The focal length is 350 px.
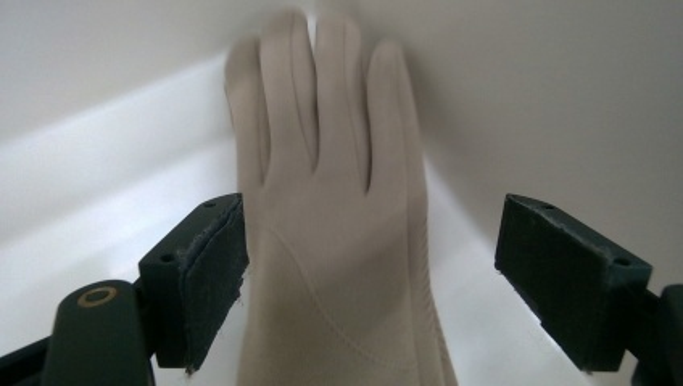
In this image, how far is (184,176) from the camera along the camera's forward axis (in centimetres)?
17.8

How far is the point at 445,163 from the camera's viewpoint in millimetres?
187

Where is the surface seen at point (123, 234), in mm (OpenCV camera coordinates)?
(-105, 20, 166)

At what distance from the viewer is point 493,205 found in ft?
0.581

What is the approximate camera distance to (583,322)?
0.071 meters

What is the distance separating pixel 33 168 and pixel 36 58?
0.054 meters

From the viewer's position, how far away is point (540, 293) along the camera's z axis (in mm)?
83

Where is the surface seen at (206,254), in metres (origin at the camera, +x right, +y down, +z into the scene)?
(-0.028, 0.013, 0.074)

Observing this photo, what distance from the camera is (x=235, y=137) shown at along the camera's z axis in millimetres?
177

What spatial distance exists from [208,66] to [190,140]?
46 millimetres

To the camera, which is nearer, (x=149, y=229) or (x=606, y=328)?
(x=606, y=328)

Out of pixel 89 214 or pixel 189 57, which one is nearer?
pixel 89 214

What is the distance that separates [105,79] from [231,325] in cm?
13.7

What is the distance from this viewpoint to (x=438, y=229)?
182 millimetres

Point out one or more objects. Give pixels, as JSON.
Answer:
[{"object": "single beige glove", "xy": [329, 234]}]

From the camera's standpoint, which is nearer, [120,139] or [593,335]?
[593,335]

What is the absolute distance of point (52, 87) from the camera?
6.41 inches

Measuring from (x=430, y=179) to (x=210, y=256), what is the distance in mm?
139
